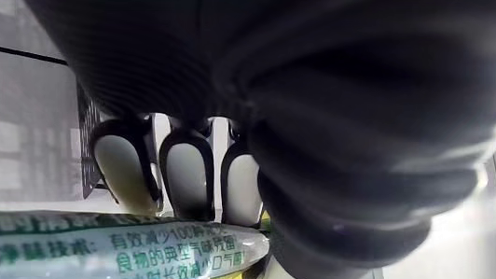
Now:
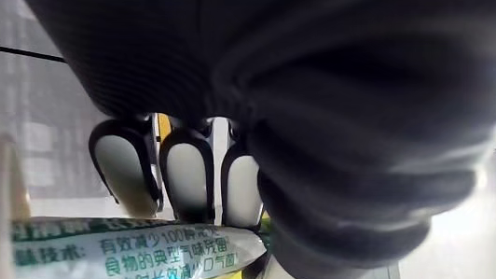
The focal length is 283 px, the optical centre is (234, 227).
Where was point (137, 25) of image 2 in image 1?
on the gripper
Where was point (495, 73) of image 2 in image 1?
on the gripper
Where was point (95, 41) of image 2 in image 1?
on the gripper
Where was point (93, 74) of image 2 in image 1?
on the gripper
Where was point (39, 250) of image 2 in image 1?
on the gripper
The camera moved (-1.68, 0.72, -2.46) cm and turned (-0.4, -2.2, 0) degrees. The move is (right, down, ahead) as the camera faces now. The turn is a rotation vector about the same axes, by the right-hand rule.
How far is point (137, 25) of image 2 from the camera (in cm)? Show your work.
Same point in image 1: it moves with the camera, so can't triangulate
Estimated depth ≈ 5.8 cm
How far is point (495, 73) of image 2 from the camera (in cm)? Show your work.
Same point in image 1: it moves with the camera, so can't triangulate
Estimated depth ≈ 4.7 cm
